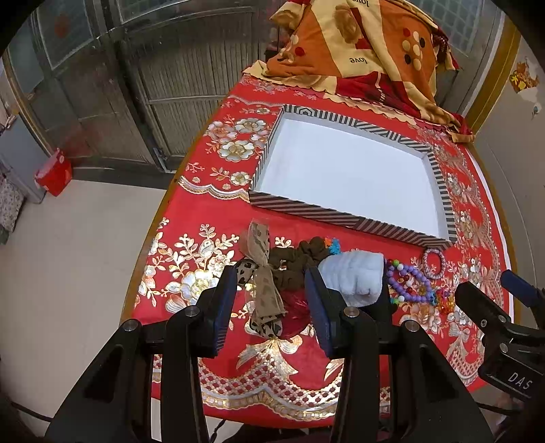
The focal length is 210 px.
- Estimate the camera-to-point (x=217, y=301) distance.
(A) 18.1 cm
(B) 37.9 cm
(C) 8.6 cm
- C
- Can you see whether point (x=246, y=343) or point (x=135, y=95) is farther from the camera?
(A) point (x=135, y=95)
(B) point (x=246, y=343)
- A
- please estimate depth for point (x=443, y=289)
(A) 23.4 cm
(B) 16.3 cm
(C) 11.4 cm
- A
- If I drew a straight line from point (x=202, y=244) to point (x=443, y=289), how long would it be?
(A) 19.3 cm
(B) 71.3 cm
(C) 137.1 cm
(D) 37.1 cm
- D
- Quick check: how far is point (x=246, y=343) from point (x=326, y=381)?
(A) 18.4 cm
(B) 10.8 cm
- B
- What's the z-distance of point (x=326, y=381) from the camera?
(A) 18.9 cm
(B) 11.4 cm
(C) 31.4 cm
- A
